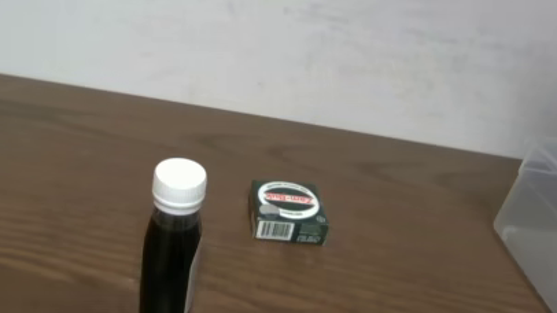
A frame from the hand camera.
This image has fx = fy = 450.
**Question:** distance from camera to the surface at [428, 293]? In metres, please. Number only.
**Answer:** 0.376

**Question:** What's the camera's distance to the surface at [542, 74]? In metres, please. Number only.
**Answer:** 0.611

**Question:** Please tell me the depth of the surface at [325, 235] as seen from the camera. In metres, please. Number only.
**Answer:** 0.391

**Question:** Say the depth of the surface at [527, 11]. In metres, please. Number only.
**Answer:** 0.572

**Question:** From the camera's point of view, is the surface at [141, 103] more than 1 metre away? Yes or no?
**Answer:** No

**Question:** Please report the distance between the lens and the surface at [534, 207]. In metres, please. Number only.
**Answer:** 0.431

